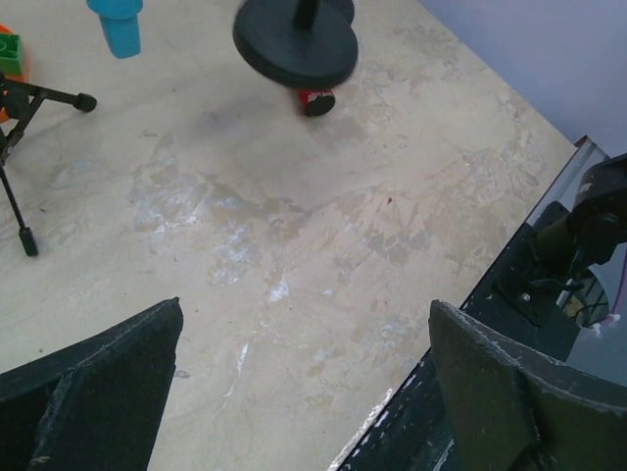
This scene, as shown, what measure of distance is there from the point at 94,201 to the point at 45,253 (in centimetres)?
6.0

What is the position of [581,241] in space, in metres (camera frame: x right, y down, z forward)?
(0.286, 0.007, 0.436)

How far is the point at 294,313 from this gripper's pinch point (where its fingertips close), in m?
0.244

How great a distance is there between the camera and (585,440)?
59mm

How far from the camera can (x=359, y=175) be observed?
0.490 m

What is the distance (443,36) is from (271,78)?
1.579ft

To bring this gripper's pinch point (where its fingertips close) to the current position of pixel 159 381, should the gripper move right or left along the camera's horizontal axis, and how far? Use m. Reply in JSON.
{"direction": "left", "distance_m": 0.043}

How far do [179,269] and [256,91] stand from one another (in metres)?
0.241

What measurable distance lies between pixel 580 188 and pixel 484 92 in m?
0.275

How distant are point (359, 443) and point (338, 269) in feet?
0.521

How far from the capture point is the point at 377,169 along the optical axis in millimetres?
504

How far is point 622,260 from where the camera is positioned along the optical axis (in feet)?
1.843

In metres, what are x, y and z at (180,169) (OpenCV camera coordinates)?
(-0.131, -0.065, 0.419)

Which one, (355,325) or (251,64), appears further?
(355,325)

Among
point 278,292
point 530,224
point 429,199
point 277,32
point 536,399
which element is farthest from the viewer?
point 530,224

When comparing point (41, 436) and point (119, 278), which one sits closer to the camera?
point (41, 436)

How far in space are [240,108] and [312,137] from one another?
87 millimetres

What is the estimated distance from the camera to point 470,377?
10.4 cm

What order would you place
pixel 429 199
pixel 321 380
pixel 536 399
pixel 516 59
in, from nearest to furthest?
1. pixel 536 399
2. pixel 321 380
3. pixel 429 199
4. pixel 516 59

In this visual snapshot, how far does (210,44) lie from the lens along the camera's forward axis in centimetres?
51.3

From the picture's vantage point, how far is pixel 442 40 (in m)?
0.687

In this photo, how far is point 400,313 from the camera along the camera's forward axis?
0.422m

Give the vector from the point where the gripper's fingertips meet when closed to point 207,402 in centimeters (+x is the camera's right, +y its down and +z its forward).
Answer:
(-8.0, 10.5, 18.2)

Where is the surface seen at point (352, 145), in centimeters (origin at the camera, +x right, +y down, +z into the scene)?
(4.7, -10.8, 50.9)

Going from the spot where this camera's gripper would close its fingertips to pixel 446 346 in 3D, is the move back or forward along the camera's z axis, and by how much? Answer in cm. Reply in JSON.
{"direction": "back", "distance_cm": 2.3}

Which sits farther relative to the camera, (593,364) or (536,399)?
(593,364)

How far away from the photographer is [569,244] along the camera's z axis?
0.459 m
